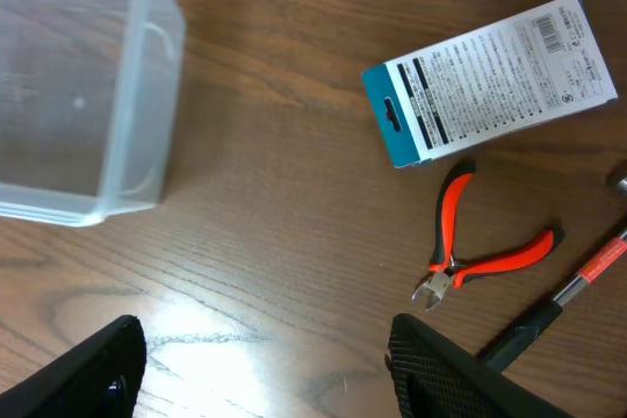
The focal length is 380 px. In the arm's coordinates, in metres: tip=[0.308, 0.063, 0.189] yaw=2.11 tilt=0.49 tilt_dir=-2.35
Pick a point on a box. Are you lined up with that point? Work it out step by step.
Box: at (514, 74)
Going straight down, the gripper lands at: (296, 265)
Gap right in the image ≈ 0.148 m
Gap up in the image ≈ 0.132 m
Image right, in the arm's axes = (cos(yaw), sin(yaw)) = (cos(2.11), sin(2.11)) = (-0.513, 0.858)
Image up, in the arm's axes = (-sin(yaw), cos(yaw)) = (-0.858, -0.513)
Move = gap right × image right + gap up × image up = 0.148 × (-0.513, 0.858) + 0.132 × (-0.858, -0.513) = (-0.189, 0.059) m
Goal = tip + move = (0.308, 0.063) + (-0.189, 0.059) = (0.119, 0.122) m
Distance to move = √((-0.189)² + 0.059²) = 0.198 m
Lined up (within 0.02 m)? 0.198 ≥ 0.02, so no
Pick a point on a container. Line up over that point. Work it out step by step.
Container: at (35, 80)
Going straight down, the gripper lands at: (296, 265)
Gap right in the image ≈ -0.228 m
Gap up in the image ≈ 0.157 m
Image right, in the arm's axes = (cos(yaw), sin(yaw)) = (cos(2.11), sin(2.11)) = (-0.513, 0.858)
Image up, in the arm's axes = (-sin(yaw), cos(yaw)) = (-0.858, -0.513)
Move = gap right × image right + gap up × image up = -0.228 × (-0.513, 0.858) + 0.157 × (-0.858, -0.513) = (-0.018, -0.276) m
Goal = tip + move = (0.308, 0.063) + (-0.018, -0.276) = (0.290, -0.213) m
Distance to move = √((-0.018)² + (-0.276)²) = 0.277 m
Lined up already (within 0.02 m)? 0.277 ≥ 0.02, so no
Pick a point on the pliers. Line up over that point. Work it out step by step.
Pliers: at (453, 273)
Going straight down, the gripper lands at: (296, 265)
Gap right in the image ≈ 0.113 m
Gap up in the image ≈ -0.004 m
Image right, in the arm's axes = (cos(yaw), sin(yaw)) = (cos(2.11), sin(2.11)) = (-0.513, 0.858)
Image up, in the arm's axes = (-sin(yaw), cos(yaw)) = (-0.858, -0.513)
Move = gap right × image right + gap up × image up = 0.113 × (-0.513, 0.858) + (-0.004) × (-0.858, -0.513) = (-0.055, 0.099) m
Goal = tip + move = (0.308, 0.063) + (-0.055, 0.099) = (0.253, 0.162) m
Distance to move = √((-0.055)² + 0.099²) = 0.113 m
Lined up already (within 0.02 m)? 0.113 ≥ 0.02, so no
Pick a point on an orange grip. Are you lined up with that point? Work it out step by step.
Orange grip: at (512, 261)
Going straight down, the gripper lands at: (296, 265)
Gap right in the image ≈ 0.151 m
Gap up in the image ≈ 0.005 m
Image right, in the arm's axes = (cos(yaw), sin(yaw)) = (cos(2.11), sin(2.11)) = (-0.513, 0.858)
Image up, in the arm's axes = (-sin(yaw), cos(yaw)) = (-0.858, -0.513)
Move = gap right × image right + gap up × image up = 0.151 × (-0.513, 0.858) + 0.005 × (-0.858, -0.513) = (-0.082, 0.127) m
Goal = tip + move = (0.308, 0.063) + (-0.082, 0.127) = (0.226, 0.190) m
Distance to move = √((-0.082)² + 0.127²) = 0.151 m
Lined up (within 0.02 m)? 0.151 ≥ 0.02, so no
